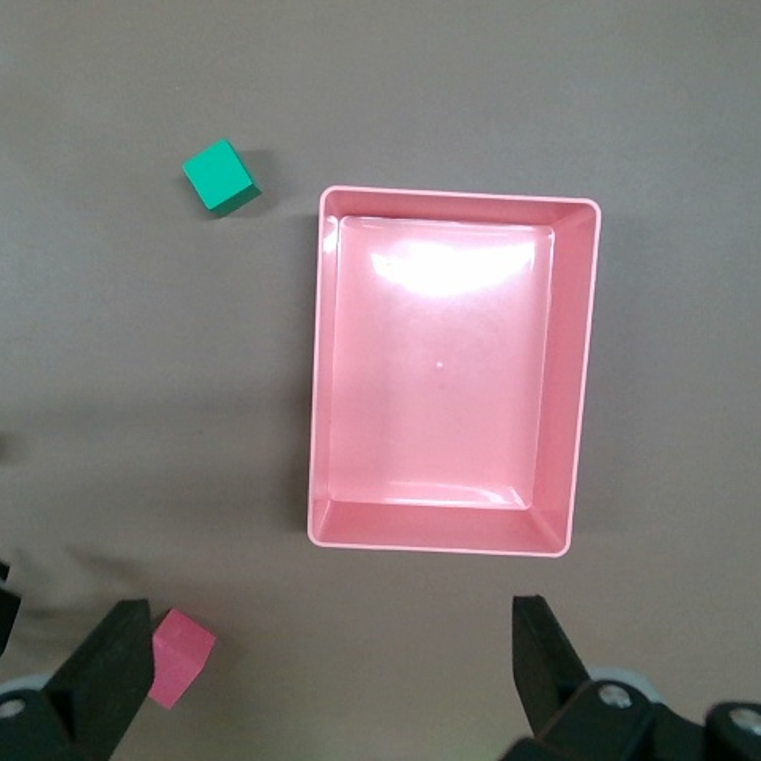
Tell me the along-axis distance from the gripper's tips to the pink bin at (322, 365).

That'd be 443 millimeters.

